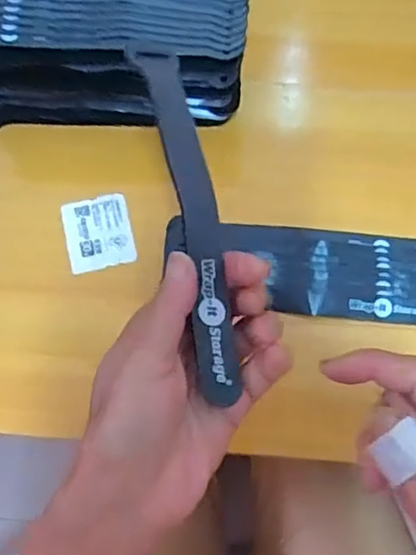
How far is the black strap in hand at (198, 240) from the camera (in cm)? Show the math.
Edge pixels: (154, 46), (230, 407)
Real size ≈ 17.6 cm
Apparent size = sqrt((230 - 154)^2 + (407 - 46)^2) = 369 px
Focal length ≈ 600 px
Depth = focal length * real size / apparent size = 600 * 17.6 / 369 = 28.6 cm
